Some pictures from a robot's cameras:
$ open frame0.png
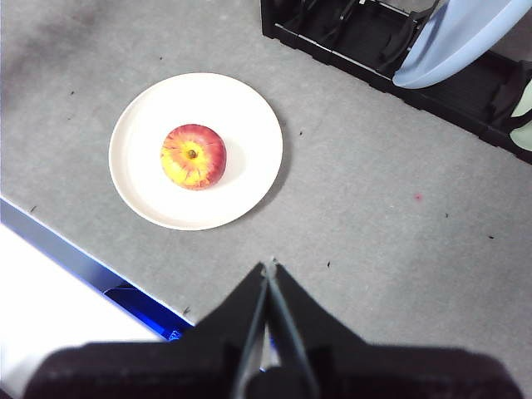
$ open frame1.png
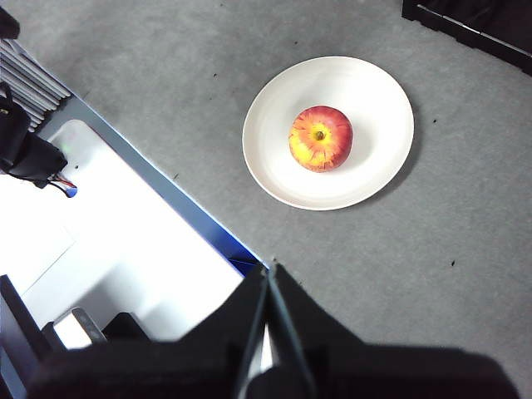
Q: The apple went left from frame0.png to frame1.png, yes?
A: no
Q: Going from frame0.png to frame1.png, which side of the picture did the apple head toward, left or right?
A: right
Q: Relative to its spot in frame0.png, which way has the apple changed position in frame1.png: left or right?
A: right
